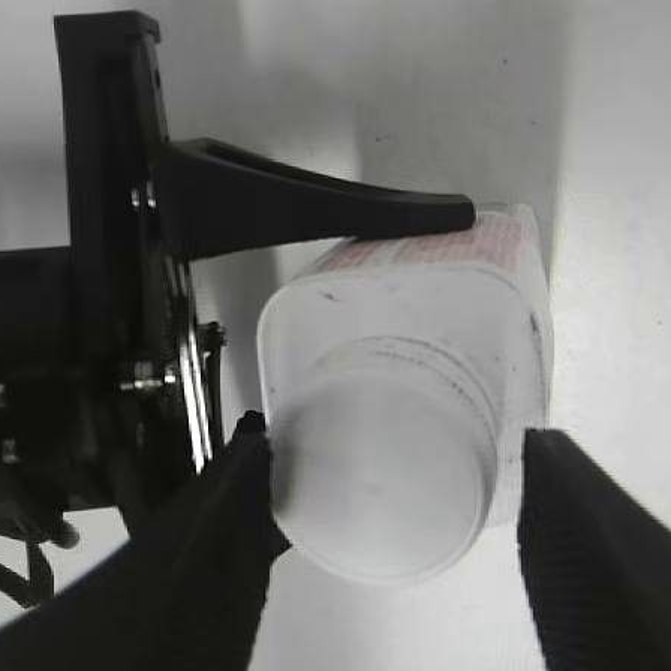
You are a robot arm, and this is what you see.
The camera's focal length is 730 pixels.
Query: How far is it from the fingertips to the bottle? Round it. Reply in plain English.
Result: roughly 2 cm
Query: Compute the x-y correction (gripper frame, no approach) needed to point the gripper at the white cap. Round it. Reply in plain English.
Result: Go 0 cm to the left and 1 cm up.
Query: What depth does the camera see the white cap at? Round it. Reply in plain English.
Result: Estimated at 11 cm.
